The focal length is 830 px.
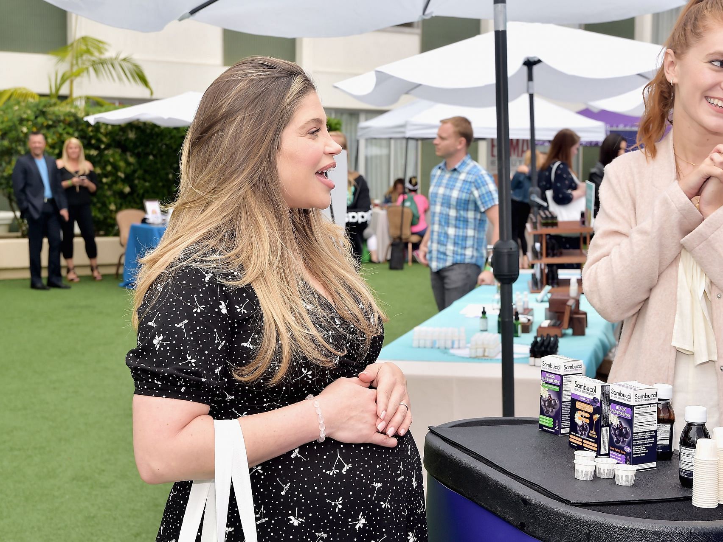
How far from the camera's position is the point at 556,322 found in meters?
4.12

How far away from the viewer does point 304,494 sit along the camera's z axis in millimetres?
1442

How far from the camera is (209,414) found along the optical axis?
4.74ft

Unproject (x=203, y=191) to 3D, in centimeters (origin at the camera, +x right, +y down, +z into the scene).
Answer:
(-29, -14, 152)

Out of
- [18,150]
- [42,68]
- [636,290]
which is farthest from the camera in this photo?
[42,68]

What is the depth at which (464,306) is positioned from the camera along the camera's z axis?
16.5 ft

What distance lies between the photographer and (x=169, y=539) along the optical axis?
1.47 metres

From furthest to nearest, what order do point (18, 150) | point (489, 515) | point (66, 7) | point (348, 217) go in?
point (18, 150) > point (348, 217) > point (66, 7) > point (489, 515)

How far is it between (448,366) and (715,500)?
7.33 feet

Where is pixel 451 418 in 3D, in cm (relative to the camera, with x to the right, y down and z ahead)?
(38, 62, 349)

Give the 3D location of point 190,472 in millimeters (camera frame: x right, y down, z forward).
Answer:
(-271, 318, 1323)

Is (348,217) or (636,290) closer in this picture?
(636,290)

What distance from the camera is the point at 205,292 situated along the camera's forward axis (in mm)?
1331

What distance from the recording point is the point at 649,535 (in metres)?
1.25

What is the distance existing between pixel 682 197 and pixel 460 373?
1.79 metres

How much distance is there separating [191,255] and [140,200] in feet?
39.4

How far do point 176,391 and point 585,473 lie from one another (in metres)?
0.71

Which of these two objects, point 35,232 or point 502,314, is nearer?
point 502,314

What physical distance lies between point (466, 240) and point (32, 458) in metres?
2.88

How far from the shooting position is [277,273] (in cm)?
147

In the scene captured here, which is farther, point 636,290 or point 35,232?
point 35,232

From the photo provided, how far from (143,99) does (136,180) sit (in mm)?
4465

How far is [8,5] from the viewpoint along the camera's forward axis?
51.6ft
